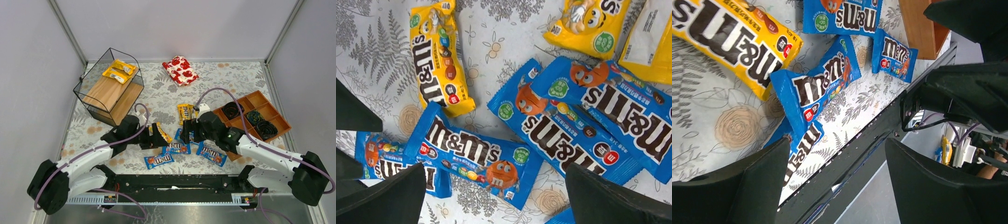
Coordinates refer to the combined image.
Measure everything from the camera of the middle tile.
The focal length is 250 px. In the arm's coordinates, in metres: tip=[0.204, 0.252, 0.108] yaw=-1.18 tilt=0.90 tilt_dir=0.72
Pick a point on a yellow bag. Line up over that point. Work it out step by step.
Yellow bag: pixel (435, 57)
Spot straight below the gripper: (533, 153)
Gap right in the picture ≈ -0.092 m
Gap up in the picture ≈ 0.095 m
Picture right, in the arm's axes = (cos(yaw), sin(yaw)) = (cos(-1.18), sin(-1.18)) = (0.381, -0.925)
Picture up, in the arm's axes = (-sin(yaw), cos(yaw)) = (0.925, 0.381)
Move = gap right × picture right + gap up × picture up = -0.092 × (0.381, -0.925) + 0.095 × (0.925, 0.381) = (0.053, 0.121) m
Target = tip + move = (0.204, 0.252) + (0.053, 0.121) = (0.257, 0.373) m
Distance to move = √(0.053² + 0.121²) = 0.132 m
Lined up before moving (within 0.02 m)? 0.132 ≥ 0.02, so no
